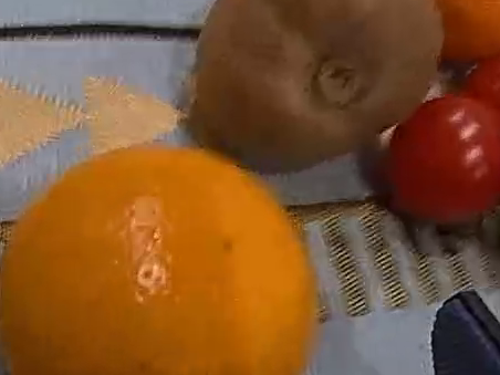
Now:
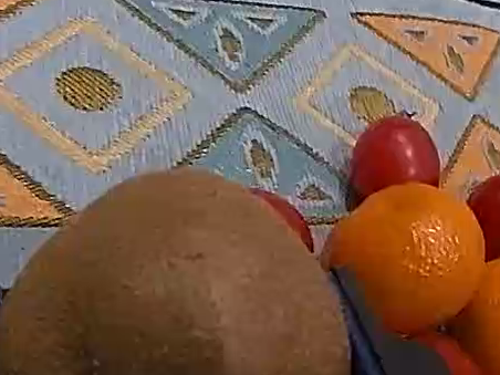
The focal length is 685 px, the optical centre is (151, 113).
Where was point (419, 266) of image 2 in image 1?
out of view
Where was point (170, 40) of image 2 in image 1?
out of view
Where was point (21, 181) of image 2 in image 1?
out of view
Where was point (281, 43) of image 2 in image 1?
out of view
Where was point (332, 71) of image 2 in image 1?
out of view
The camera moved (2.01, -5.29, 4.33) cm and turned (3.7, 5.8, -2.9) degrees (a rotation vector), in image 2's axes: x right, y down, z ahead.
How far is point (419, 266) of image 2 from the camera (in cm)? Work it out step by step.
Same point in image 1: out of view, so can't triangulate
Depth ≈ 15.1 cm
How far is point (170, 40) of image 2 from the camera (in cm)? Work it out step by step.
Same point in image 1: out of view, so can't triangulate
Depth ≈ 22.0 cm
